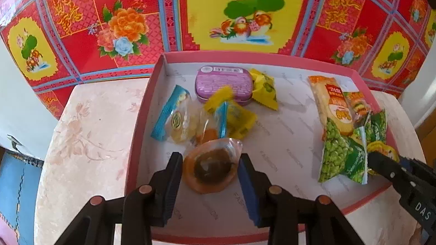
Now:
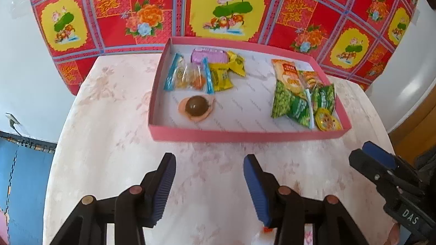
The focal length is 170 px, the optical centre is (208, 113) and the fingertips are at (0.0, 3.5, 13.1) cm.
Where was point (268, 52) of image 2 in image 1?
[305, 68]
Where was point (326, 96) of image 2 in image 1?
[379, 131]
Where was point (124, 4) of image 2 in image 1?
[89, 13]
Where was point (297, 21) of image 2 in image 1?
[342, 23]
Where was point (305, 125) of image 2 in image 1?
[357, 181]
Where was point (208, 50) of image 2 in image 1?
[220, 70]
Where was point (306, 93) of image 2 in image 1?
[360, 133]
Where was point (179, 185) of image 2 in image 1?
out of view
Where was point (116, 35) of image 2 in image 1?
[89, 58]
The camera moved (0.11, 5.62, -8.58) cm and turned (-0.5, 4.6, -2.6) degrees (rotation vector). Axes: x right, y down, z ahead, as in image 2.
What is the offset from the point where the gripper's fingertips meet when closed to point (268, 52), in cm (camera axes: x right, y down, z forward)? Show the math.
Match in image 1: (305, 68)
Lens distortion: too large to triangulate
Depth by eye ≈ 28.4 cm
Right of the camera ≈ 11.0 cm
Down from the camera ≈ -11.2 cm
From the fingertips = (right, down, depth) − fingertips = (11.0, -11.2, 28.4) − (0.0, 3.5, 13.1) = (11.0, -14.7, 15.3) cm
Between the fingers? no
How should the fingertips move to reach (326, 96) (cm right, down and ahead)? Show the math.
Match in image 1: (379, 131)
Lens distortion: too large to triangulate
Depth by eye ≈ 21.9 cm
Right of the camera ≈ 18.4 cm
Down from the camera ≈ -2.7 cm
From the fingertips = (right, down, depth) − fingertips = (18.4, -2.7, 21.9) − (0.0, 3.5, 13.1) = (18.4, -6.2, 8.8) cm
Between the fingers? no
